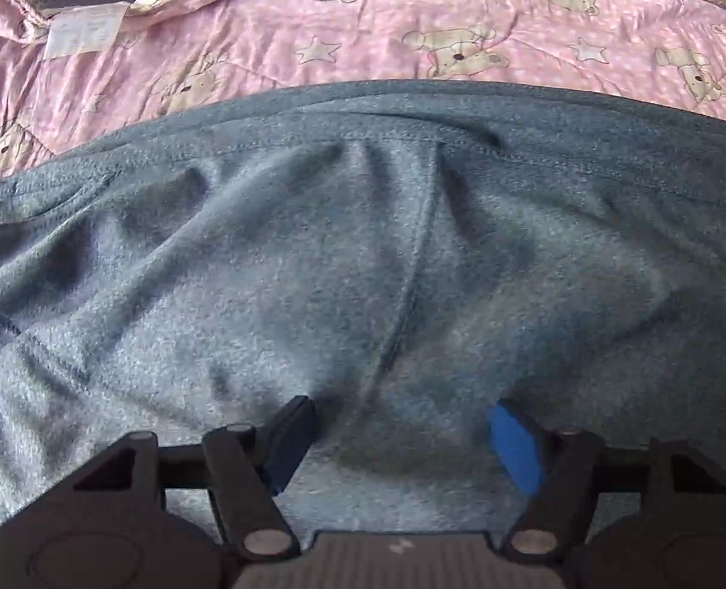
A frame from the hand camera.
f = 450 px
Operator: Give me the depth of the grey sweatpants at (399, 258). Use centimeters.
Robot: Around 17.4 cm.
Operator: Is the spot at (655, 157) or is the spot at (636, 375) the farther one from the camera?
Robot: The spot at (655, 157), I'd say.
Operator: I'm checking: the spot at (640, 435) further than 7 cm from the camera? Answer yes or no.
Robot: Yes.
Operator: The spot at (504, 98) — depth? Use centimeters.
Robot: I'd estimate 20.2 cm.
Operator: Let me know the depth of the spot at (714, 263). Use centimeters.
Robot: About 15.5 cm.
